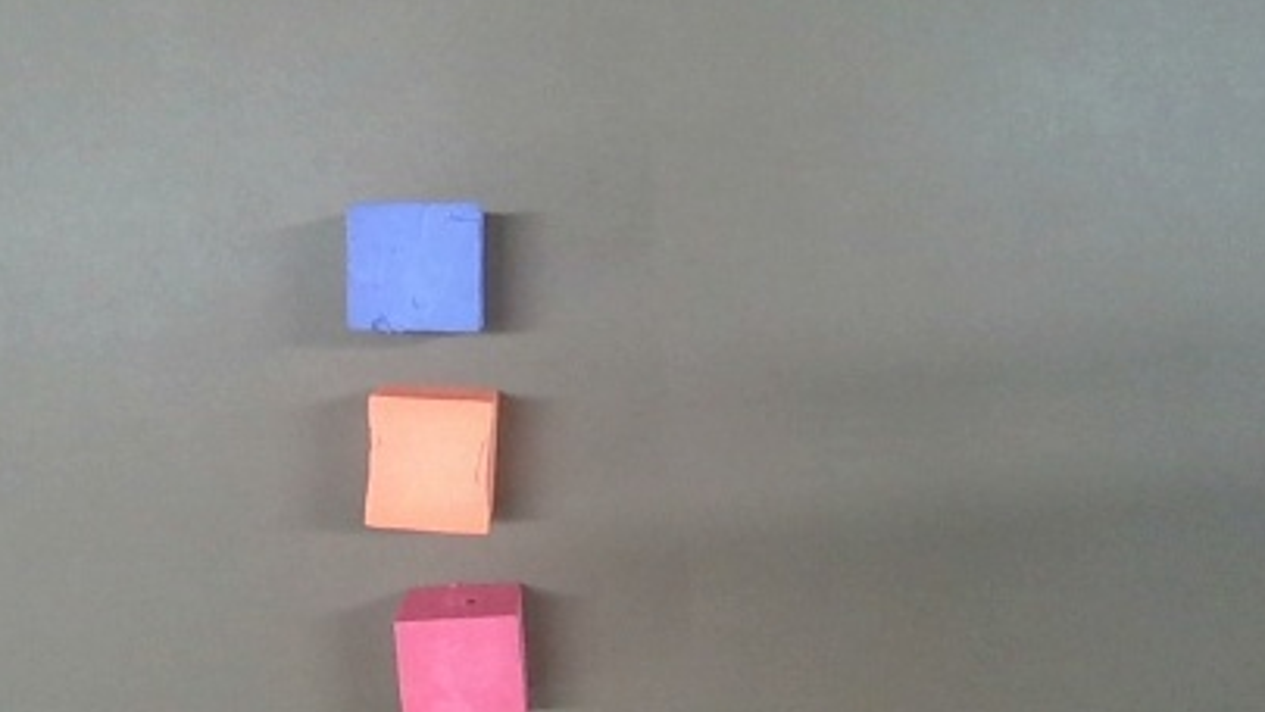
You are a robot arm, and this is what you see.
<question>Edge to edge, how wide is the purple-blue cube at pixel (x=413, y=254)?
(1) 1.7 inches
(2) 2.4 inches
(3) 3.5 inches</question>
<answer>(2)</answer>
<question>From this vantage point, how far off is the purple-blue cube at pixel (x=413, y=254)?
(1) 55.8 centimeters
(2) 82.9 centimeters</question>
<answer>(1)</answer>
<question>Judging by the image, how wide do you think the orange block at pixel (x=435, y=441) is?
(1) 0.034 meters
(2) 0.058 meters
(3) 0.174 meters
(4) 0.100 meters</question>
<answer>(2)</answer>
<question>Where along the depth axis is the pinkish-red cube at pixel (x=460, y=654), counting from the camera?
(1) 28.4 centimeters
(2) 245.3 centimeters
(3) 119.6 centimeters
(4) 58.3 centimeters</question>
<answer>(4)</answer>
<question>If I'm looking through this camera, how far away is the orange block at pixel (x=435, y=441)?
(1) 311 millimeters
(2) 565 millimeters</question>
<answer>(2)</answer>
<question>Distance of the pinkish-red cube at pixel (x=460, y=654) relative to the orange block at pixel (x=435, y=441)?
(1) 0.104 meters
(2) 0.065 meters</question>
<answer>(1)</answer>
